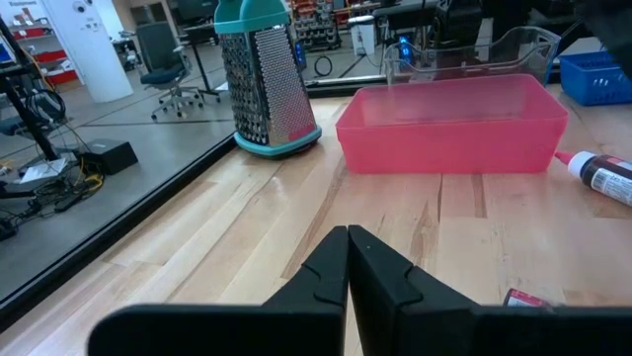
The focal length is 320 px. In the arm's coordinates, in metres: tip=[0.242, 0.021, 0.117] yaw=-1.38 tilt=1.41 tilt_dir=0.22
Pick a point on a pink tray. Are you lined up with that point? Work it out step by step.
Pink tray: pixel (477, 125)
Where the gripper would land if it went straight down: below the image
Offset right in the image ≈ 0.151 m
Offset up in the image ≈ 0.243 m
Image right, in the arm's axes = (cos(yaw), sin(yaw)) = (cos(-1.38), sin(-1.38)) = (0.190, -0.982)
Image up, in the arm's axes = (-sin(yaw), cos(yaw)) = (0.982, 0.190)
Move = offset right × image right + offset up × image up = 0.151 × (0.190, -0.982) + 0.243 × (0.982, 0.190) = (0.267, -0.102) m
New position = tip + move = (0.242, 0.021) + (0.267, -0.102) = (0.509, -0.081) m
Distance to move = √(0.267² + (-0.102)²) = 0.286 m
Lined up (within 0.02 m)? 0.286 ≥ 0.02, so no
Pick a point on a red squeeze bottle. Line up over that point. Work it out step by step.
Red squeeze bottle: pixel (602, 171)
Where the gripper would land if it went straight down: below the image
Offset right in the image ≈ 0.242 m
Offset up in the image ≈ 0.179 m
Image right, in the arm's axes = (cos(yaw), sin(yaw)) = (cos(-1.38), sin(-1.38)) = (0.190, -0.982)
Image up, in the arm's axes = (-sin(yaw), cos(yaw)) = (0.982, 0.190)
Move = offset right × image right + offset up × image up = 0.242 × (0.190, -0.982) + 0.179 × (0.982, 0.190) = (0.222, -0.204) m
New position = tip + move = (0.242, 0.021) + (0.222, -0.204) = (0.464, -0.183) m
Distance to move = √(0.222² + (-0.204)²) = 0.301 m
Already lined up (within 0.02 m)? 0.301 ≥ 0.02, so no
